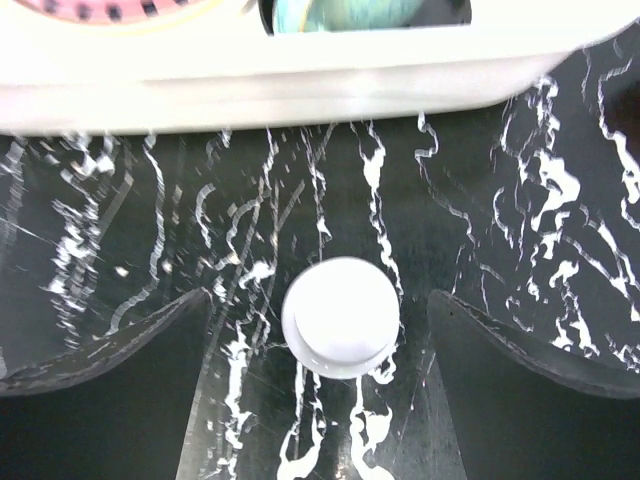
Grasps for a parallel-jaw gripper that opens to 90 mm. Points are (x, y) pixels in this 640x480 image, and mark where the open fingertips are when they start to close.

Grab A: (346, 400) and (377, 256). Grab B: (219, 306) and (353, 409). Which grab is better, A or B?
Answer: A

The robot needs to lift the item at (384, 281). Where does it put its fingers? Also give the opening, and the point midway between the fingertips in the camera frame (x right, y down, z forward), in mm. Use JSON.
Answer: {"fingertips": [[270, 275], [405, 374]], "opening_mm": 73, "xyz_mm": [5, 35, 171]}

